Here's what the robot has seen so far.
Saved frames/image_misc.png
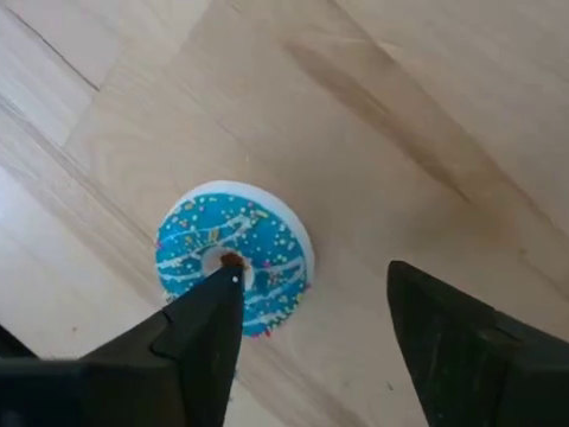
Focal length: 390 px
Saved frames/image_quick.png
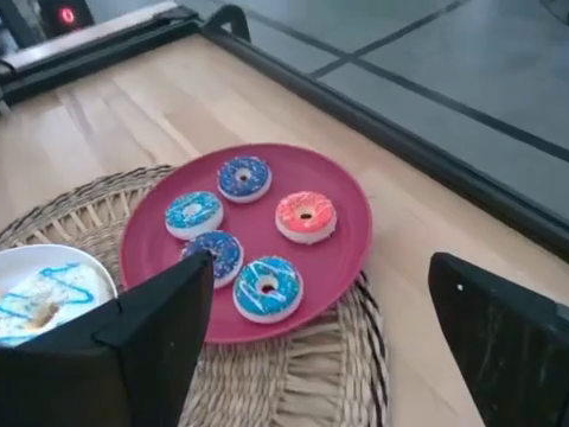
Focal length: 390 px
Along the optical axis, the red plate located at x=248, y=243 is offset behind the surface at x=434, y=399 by 8.7 centimetres.
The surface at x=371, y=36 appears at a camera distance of 256.8 centimetres.
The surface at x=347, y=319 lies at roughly 27.2 centimetres from the camera.
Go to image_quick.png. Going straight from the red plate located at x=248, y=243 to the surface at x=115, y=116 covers 29.8 centimetres.
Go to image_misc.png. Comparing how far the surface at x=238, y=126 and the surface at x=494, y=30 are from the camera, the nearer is the surface at x=494, y=30.
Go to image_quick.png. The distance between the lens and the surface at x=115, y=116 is 49.8 centimetres.
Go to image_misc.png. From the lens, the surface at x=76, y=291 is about 15.1 centimetres away.
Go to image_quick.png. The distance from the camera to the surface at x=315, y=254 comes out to 30.1 centimetres.
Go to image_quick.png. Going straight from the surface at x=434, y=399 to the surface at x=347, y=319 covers 7.2 centimetres.
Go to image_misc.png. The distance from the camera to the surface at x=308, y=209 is 11.8 centimetres.
